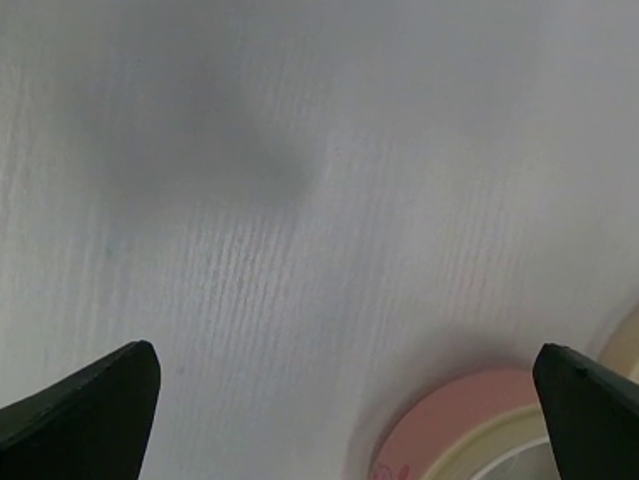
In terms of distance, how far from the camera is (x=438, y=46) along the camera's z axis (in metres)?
0.242

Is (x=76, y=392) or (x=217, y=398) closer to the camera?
(x=76, y=392)

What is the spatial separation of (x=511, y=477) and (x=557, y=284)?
0.093m

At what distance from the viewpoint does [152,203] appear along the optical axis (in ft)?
0.751

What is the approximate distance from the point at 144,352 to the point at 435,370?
169mm

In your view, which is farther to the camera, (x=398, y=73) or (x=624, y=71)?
(x=624, y=71)

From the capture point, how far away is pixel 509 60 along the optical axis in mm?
251

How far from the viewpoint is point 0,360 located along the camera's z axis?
0.229 metres

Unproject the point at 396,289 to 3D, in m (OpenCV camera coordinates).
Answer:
(0.031, 0.020, 0.266)

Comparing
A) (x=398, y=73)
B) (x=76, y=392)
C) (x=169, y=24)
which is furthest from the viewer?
(x=398, y=73)

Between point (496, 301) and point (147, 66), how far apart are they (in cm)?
16.8

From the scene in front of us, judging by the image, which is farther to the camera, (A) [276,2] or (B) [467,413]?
(B) [467,413]

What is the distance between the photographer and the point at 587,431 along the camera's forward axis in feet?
0.377

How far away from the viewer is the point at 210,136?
0.749 ft

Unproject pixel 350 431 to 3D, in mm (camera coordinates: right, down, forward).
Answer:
(14, 83, 280)

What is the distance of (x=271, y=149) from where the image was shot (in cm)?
23.5

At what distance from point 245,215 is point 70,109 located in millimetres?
66

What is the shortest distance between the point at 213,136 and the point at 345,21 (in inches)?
2.36

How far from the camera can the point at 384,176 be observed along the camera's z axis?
0.250 meters

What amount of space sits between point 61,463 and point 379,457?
0.200 m

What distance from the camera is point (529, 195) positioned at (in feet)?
0.890

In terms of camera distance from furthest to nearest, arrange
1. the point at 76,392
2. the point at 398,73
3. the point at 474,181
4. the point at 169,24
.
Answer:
the point at 474,181 > the point at 398,73 > the point at 169,24 > the point at 76,392

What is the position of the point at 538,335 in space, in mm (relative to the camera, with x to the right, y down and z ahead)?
(100, 44, 294)
